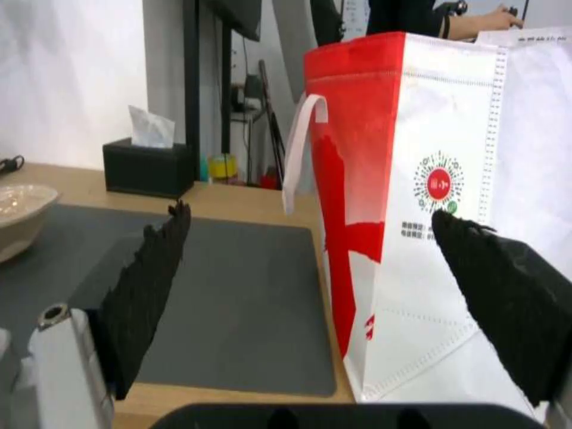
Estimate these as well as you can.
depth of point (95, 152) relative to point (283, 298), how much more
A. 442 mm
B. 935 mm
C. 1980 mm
A
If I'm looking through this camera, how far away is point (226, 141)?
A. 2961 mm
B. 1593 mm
B
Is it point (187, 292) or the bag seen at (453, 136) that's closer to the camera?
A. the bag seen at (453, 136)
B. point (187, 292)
A
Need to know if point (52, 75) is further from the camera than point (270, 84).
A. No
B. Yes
A
